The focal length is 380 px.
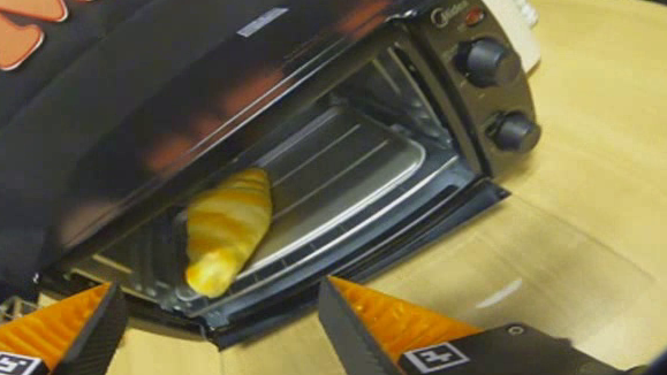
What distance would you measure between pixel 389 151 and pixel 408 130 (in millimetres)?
25

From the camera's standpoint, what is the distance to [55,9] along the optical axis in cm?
50.5

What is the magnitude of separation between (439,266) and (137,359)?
0.358 metres

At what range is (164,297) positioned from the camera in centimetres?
28.2

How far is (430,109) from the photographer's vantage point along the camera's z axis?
9.56 inches

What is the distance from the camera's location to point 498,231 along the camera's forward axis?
28.0 cm

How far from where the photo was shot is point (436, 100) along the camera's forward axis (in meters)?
0.224

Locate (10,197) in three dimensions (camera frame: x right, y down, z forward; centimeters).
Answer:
(-77.6, 4.7, 67.8)

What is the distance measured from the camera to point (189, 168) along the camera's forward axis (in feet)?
0.628

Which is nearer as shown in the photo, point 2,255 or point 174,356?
point 174,356

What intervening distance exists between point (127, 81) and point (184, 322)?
2.064 feet

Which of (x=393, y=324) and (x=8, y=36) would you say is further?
(x=8, y=36)

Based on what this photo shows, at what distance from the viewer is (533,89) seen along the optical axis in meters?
0.355

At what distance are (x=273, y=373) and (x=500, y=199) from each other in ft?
0.776

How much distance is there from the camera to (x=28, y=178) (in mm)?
678

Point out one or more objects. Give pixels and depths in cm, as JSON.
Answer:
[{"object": "door", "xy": [358, 269], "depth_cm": 28.2}, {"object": "open toaster oven", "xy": [323, 132], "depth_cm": 38.9}]

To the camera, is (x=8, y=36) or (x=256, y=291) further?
(x=8, y=36)

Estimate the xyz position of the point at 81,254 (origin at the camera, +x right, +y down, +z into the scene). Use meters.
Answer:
(-0.155, 0.054, 0.197)
